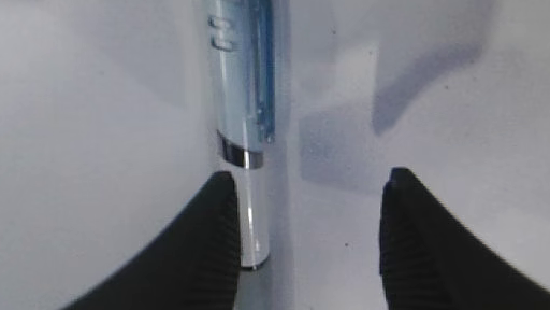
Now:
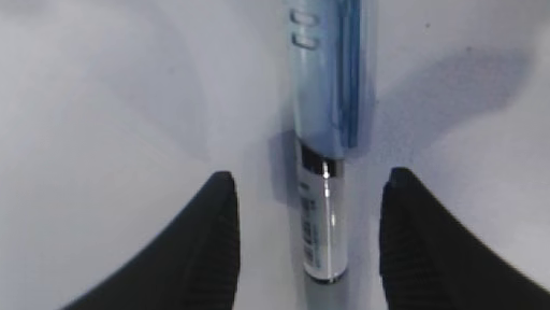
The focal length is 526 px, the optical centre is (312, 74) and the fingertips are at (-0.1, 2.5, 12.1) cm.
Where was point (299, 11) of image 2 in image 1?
[216, 17]
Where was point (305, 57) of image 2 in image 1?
[224, 58]
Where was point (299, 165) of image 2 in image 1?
[219, 156]
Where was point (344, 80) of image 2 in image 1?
[260, 79]
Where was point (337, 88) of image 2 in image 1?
[255, 87]
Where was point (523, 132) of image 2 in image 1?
[423, 127]
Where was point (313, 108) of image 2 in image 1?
[232, 104]
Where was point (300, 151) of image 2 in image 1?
[221, 144]
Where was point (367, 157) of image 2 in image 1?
[284, 150]
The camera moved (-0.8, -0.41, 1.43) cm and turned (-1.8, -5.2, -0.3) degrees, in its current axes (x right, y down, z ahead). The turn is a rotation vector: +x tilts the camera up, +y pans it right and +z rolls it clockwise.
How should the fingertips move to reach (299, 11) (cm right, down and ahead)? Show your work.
Same point in image 1: (216, 17)
Lens distortion: small
Without the rotation = (216, 17) rotated by (1.8, 5.2, 0.3) degrees = (265, 1)
Parallax in x = 265 - 299 = -34 px
Pixels from centre = 265 - 312 = -47 px
Depth = (focal length * move right - pixels from centre * move ahead) / parallax = (526 * (-0.8) - (-47) * 1.43) / (-34) = (-420.8 - (-67.21)) / (-34) = -353.59 / (-34) = 10.4 cm
Right of the camera = (x - centre x) * depth / focal length = (299 - 312) * 10.4 / 526 = -0.3 cm
Down from the camera = (y - centre y) * depth / focal length = (11 - 74) * 10.4 / 526 = -1.2 cm
From the fingertips = (right, down, depth) - fingertips = (-0.3, -1.2, 10.4) - (-0.1, 2.5, 12.1) = (-0.2, -3.7, -1.7) cm
Between the fingers? no
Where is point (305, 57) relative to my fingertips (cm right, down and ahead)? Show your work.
Same point in image 1: (224, 58)
Lens distortion: small
Without the rotation = (224, 58) rotated by (1.8, 5.2, 0.3) degrees = (273, 41)
Parallax in x = 273 - 305 = -32 px
Pixels from centre = 273 - 312 = -39 px
Depth = (focal length * move right - pixels from centre * move ahead) / parallax = (526 * (-0.8) - (-39) * 1.43) / (-32) = (-420.8 - (-55.77)) / (-32) = -365.03 / (-32) = 11.4 cm
Right of the camera = (x - centre x) * depth / focal length = (305 - 312) * 11.4 / 526 = -0.2 cm
Down from the camera = (y - centre y) * depth / focal length = (57 - 74) * 11.4 / 526 = -0.4 cm
From the fingertips = (right, down, depth) - fingertips = (-0.2, -0.4, 11.4) - (-0.1, 2.5, 12.1) = (-0.1, -2.9, -0.7) cm
Between the fingers? no
